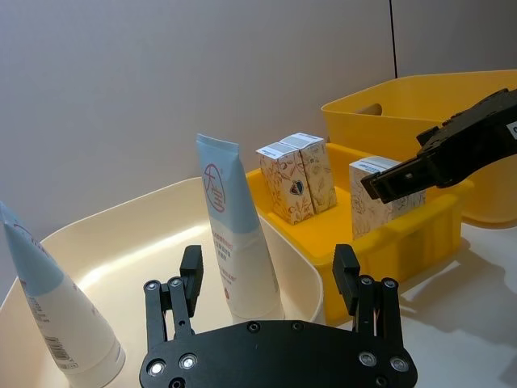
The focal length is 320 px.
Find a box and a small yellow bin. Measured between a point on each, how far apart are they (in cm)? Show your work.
Box: at (280, 159), depth ~ 38.9 cm
Small yellow bin: at (380, 120), depth ~ 38.8 cm
Difference across the image ~ 13.1 cm
Depth difference = 38.9 - 38.8 = 0.1 cm
Distance = sqrt(difference across the image**2 + depth difference**2) = sqrt(13.1**2 + 0.1**2) = 13.1 cm
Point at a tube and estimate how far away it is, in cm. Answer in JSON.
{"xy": [246, 270], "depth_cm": 24.2}
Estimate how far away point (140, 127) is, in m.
0.433
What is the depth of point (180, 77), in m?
0.434
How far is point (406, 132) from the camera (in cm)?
35.9
